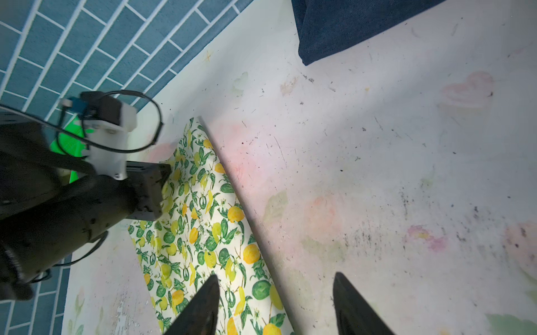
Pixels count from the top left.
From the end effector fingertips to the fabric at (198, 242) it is 9.2 inches.
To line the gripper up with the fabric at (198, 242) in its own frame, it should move 4.5 inches to the left and 5.3 inches down.
